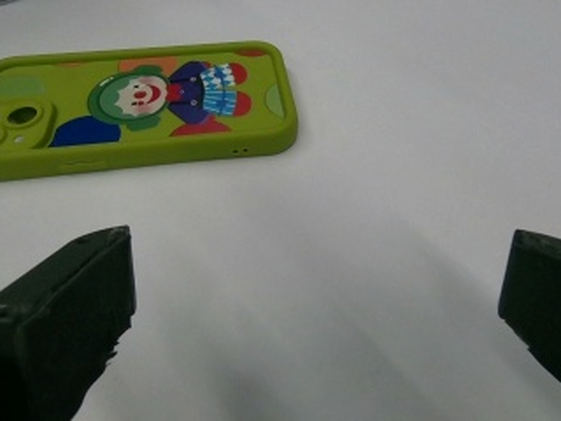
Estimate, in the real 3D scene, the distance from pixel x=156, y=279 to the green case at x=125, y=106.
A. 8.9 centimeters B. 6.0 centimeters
A
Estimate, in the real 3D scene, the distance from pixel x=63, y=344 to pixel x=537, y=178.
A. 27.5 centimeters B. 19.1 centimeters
B
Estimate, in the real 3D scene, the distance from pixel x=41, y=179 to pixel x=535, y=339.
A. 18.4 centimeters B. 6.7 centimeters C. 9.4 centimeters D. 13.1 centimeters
A
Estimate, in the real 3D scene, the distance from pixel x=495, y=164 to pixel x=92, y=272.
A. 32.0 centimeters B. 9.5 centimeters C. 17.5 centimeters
C
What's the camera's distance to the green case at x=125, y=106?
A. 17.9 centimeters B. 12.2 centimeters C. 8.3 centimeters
A
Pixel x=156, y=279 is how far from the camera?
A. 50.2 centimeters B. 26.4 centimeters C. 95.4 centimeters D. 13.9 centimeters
D
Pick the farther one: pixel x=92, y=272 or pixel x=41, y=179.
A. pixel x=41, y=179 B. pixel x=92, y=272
A
